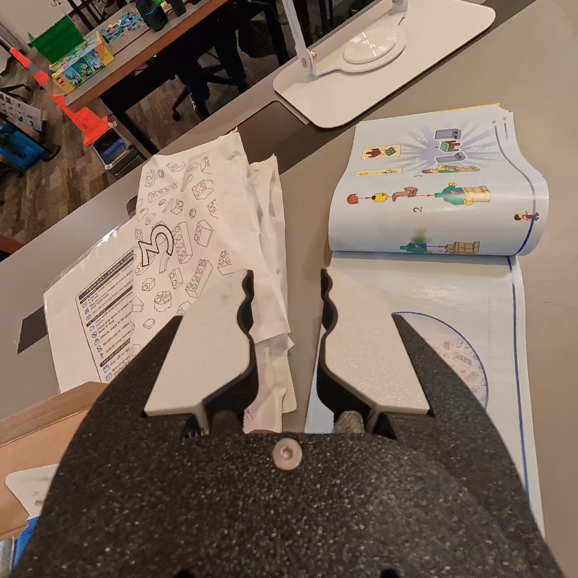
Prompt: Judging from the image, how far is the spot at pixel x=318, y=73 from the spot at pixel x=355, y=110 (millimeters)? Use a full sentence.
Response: The Euclidean distance from the spot at pixel x=318, y=73 to the spot at pixel x=355, y=110 measures 95 mm.

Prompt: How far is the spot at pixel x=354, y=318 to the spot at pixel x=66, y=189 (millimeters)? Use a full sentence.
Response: A string stretched from the spot at pixel x=354, y=318 to the spot at pixel x=66, y=189 would measure 3211 mm.

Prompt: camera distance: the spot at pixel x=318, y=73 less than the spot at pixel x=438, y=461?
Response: No

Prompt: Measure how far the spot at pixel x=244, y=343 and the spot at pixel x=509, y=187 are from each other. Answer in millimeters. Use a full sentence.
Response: The spot at pixel x=244, y=343 and the spot at pixel x=509, y=187 are 185 mm apart.

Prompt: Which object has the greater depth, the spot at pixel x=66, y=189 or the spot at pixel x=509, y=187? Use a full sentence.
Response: From the camera's viewpoint, the farther of the spot at pixel x=66, y=189 and the spot at pixel x=509, y=187 is the spot at pixel x=66, y=189.

